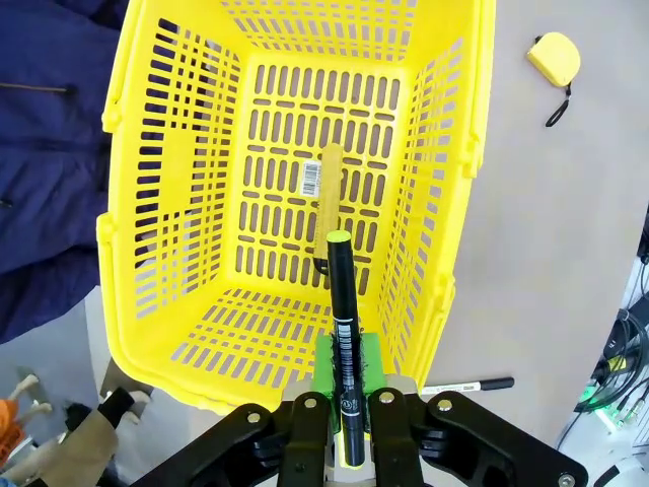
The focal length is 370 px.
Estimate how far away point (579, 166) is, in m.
0.36
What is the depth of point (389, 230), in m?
0.40
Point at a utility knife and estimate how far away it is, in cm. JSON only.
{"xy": [329, 198], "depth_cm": 39.0}
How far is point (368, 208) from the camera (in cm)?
40.0
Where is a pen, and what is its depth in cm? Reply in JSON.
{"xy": [343, 315], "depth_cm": 13.0}
